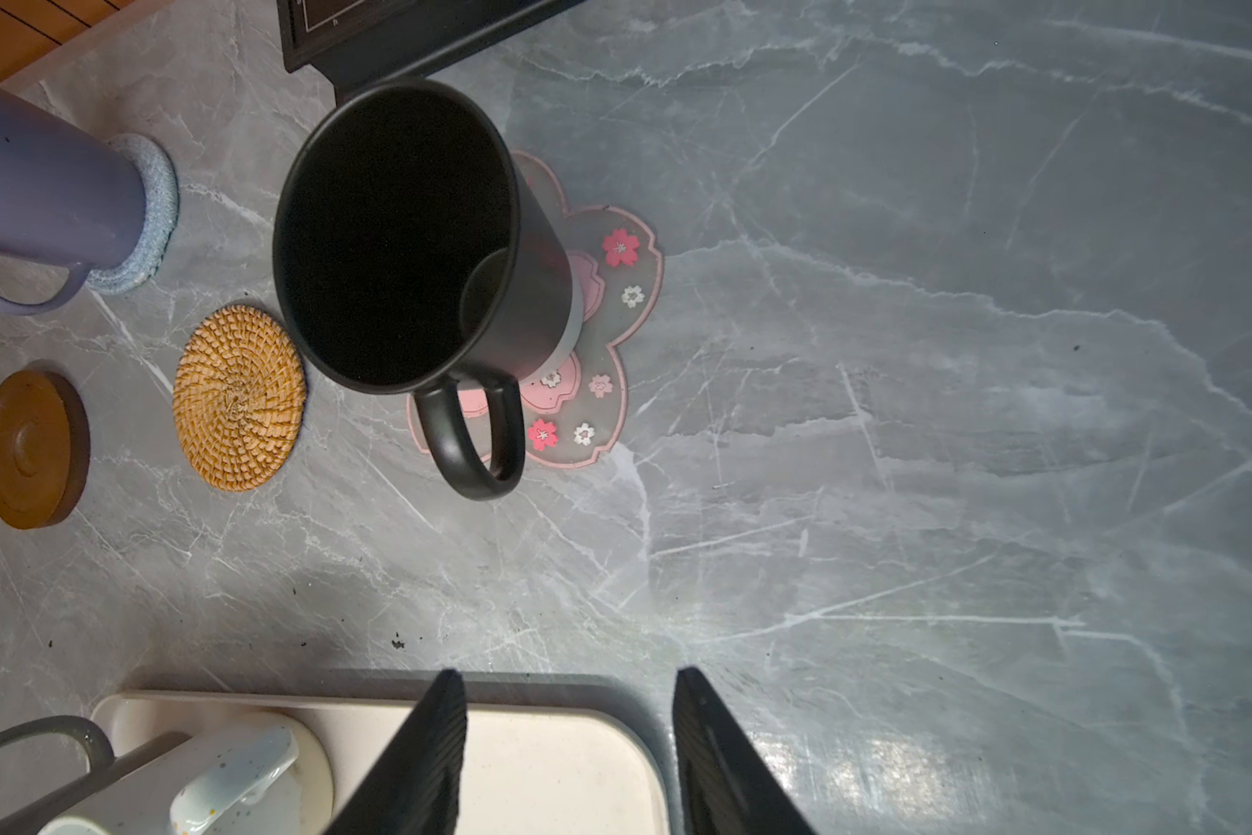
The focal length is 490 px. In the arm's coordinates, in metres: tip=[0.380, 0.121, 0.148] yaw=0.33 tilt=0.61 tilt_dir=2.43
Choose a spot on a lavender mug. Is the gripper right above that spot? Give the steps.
Lavender mug: at (44, 195)
Where the gripper would land: (660, 549)
Error right in the picture ≈ -0.337 m
Error up in the picture ≈ 0.181 m
Picture right, in the arm's axes = (cos(yaw), sin(yaw)) = (cos(0.33), sin(0.33)) = (0.946, 0.324)
Picture up, in the arm's axes = (-sin(yaw), cos(yaw)) = (-0.324, 0.946)
Move = error right · picture right + error up · picture up = -0.337 · (0.946, 0.324) + 0.181 · (-0.324, 0.946) = (-0.377, 0.062) m
New position = tip + move = (0.380, 0.121) + (-0.377, 0.062) = (0.003, 0.183) m
Distance to move = √((-0.377)² + 0.062²) = 0.382 m
Lined up (within 0.02 m)? 0.382 ≥ 0.02, so no
